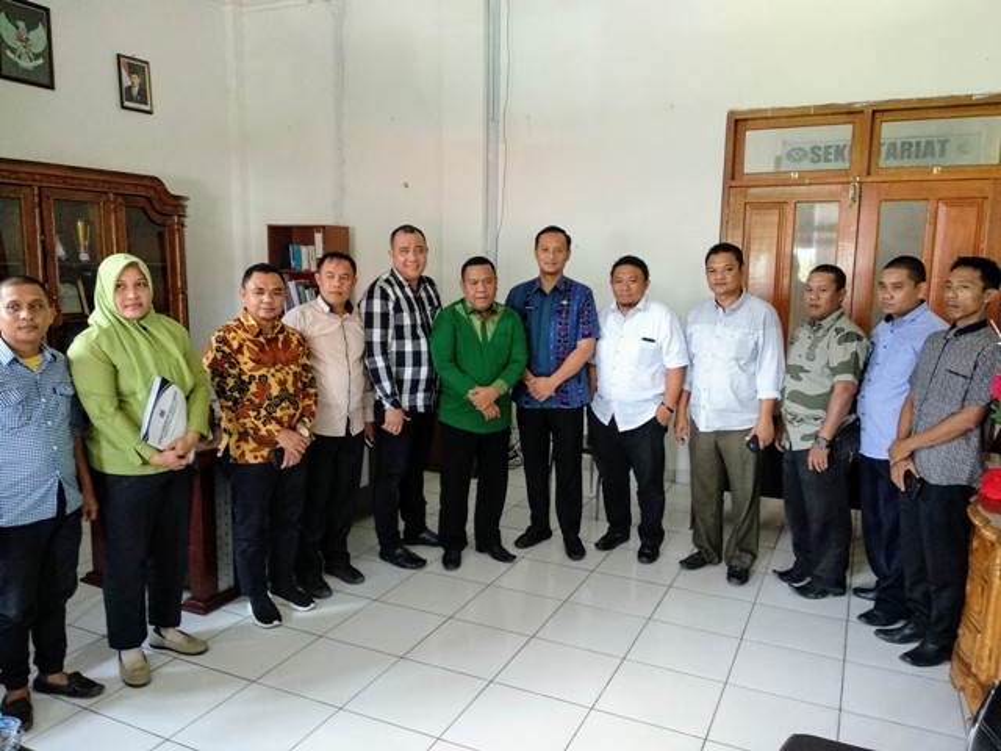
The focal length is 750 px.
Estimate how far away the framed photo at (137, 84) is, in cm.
597.7
